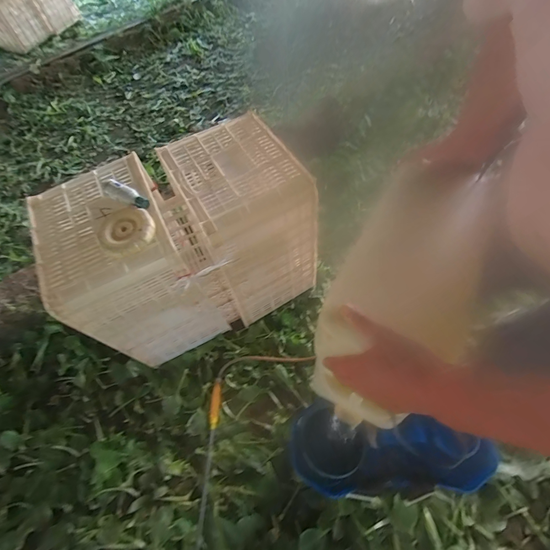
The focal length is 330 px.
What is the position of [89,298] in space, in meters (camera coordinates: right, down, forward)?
(-0.437, 0.055, 0.774)

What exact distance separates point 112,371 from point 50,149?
4.962 feet

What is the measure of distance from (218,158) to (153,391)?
83.1 cm

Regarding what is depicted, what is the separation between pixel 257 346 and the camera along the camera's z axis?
1.238 metres

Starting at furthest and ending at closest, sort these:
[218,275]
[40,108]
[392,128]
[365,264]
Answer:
[40,108] → [392,128] → [218,275] → [365,264]

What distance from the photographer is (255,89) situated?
93.85 inches

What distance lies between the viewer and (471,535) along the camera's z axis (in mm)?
875

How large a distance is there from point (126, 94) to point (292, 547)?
2817mm

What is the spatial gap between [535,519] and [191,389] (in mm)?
1066

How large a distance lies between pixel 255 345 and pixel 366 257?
826mm

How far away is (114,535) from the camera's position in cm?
97.6

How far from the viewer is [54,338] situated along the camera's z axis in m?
1.293

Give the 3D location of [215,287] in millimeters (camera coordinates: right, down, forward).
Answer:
(-183, 40, 1014)

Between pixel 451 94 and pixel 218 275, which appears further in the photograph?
pixel 451 94

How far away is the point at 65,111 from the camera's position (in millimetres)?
2280

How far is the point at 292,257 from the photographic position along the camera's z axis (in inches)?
42.88

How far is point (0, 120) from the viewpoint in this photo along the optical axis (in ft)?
6.999

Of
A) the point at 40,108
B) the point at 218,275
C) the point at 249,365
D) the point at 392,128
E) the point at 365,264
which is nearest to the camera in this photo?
the point at 365,264

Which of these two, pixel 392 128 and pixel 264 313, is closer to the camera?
pixel 264 313

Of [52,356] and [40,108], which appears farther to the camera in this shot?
[40,108]

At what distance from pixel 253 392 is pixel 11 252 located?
138.1cm

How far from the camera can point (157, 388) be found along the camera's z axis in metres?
1.184

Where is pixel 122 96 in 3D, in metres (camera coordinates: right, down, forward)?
(-1.116, -1.310, 2.417)
